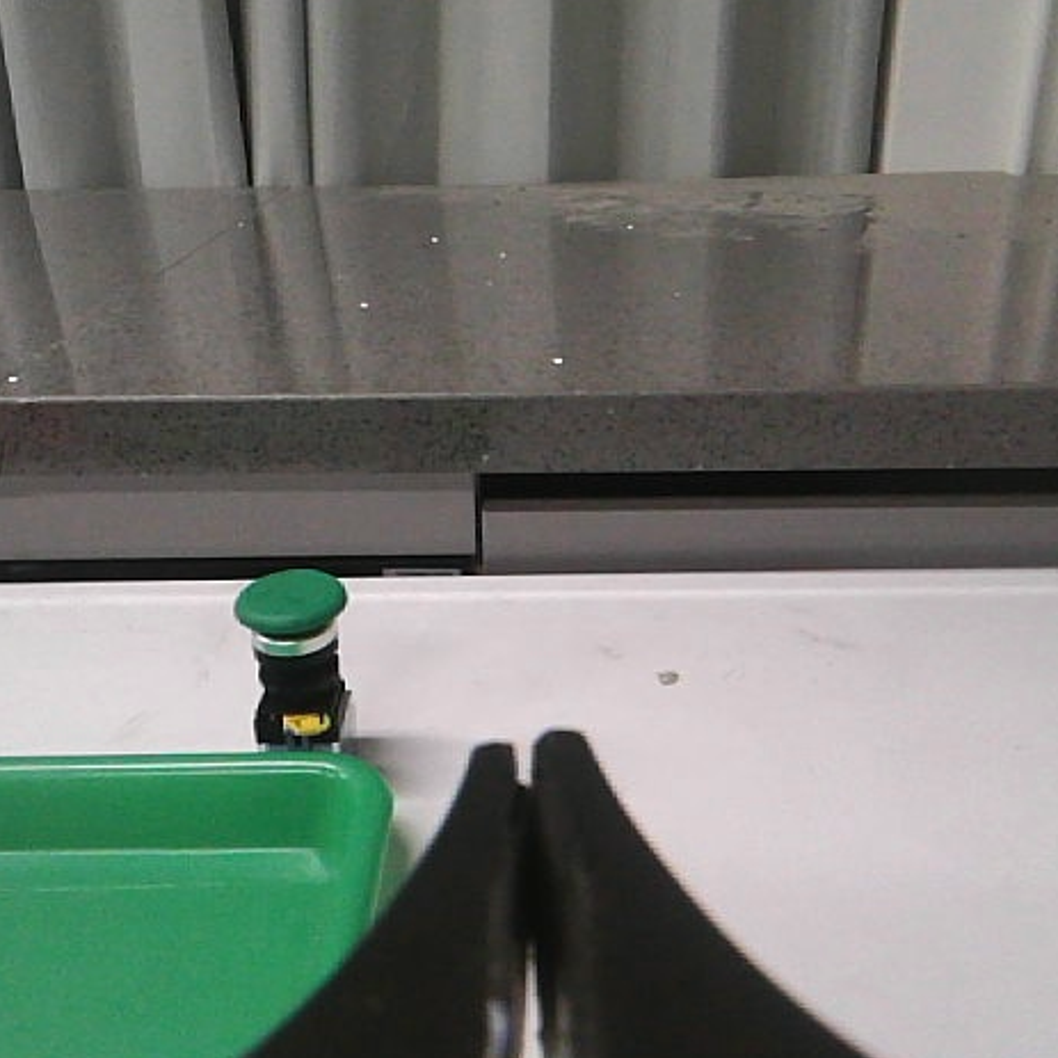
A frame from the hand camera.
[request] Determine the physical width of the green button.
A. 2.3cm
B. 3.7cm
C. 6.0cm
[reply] B.
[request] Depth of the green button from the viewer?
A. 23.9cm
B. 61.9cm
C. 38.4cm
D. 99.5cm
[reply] C.
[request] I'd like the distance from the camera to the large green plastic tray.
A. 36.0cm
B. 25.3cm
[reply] A.
